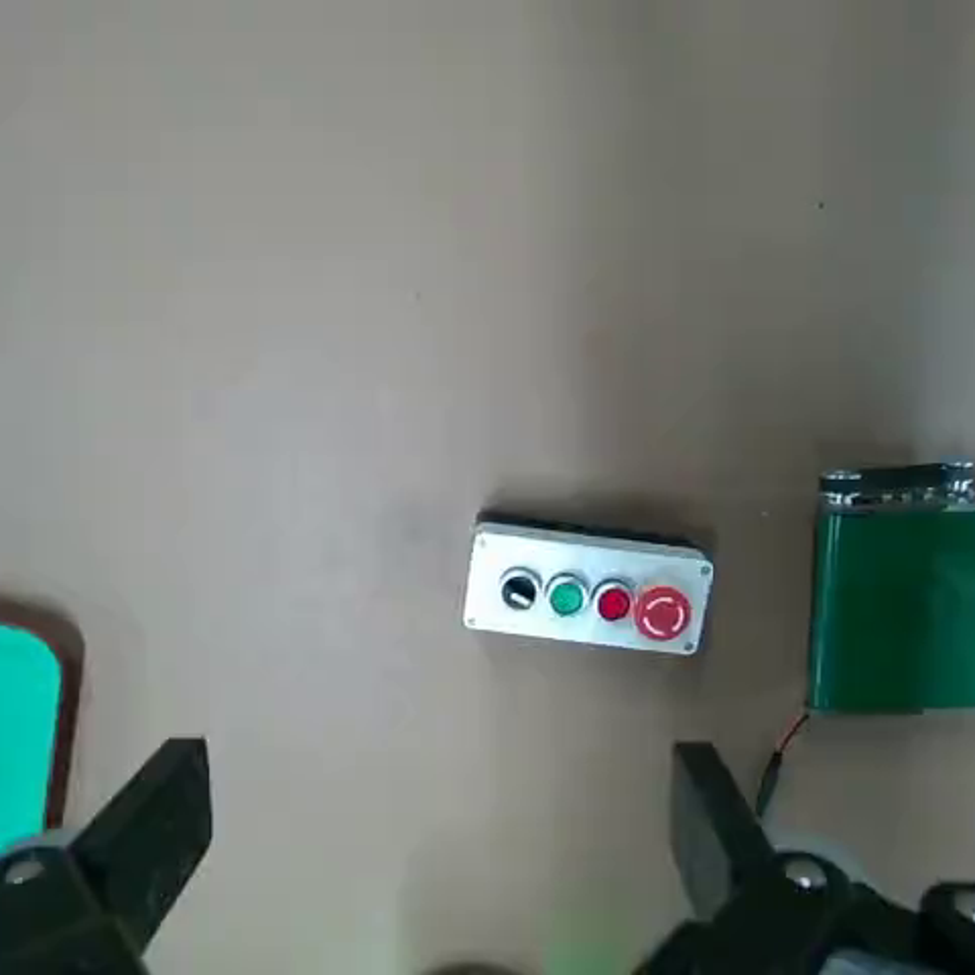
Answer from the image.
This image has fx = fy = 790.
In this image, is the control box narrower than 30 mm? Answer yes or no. no
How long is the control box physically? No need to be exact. About 169 mm.
